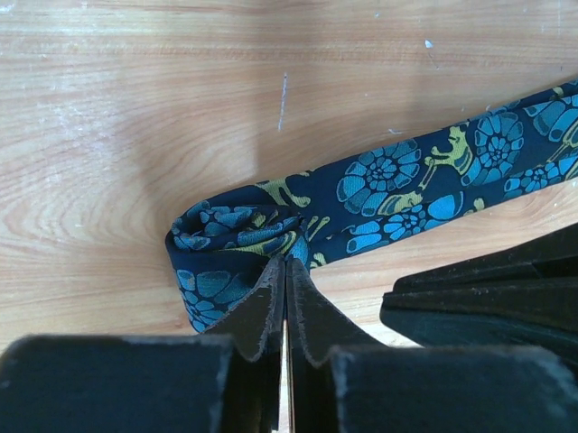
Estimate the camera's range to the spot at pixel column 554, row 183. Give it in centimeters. 21.5 centimeters.
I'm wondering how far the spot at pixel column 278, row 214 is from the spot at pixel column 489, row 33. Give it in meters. 0.129 meters.
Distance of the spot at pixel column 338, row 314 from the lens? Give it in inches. 3.6 inches.
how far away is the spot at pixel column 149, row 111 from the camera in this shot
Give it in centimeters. 14.6 centimeters.
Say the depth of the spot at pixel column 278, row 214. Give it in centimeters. 15.8 centimeters.
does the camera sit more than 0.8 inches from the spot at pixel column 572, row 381 Yes.
